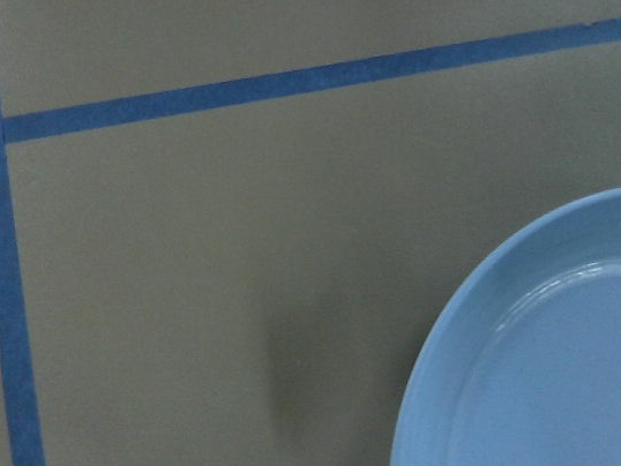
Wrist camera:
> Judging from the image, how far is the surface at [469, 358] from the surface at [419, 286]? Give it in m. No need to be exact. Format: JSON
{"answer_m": 0.03}
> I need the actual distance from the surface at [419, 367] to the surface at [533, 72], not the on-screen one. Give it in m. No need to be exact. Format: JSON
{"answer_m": 0.13}
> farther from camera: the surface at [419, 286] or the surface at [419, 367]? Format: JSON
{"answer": "surface at [419, 286]"}
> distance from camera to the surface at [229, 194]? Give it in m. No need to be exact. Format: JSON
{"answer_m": 0.20}
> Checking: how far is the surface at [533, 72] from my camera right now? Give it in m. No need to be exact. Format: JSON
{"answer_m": 0.21}
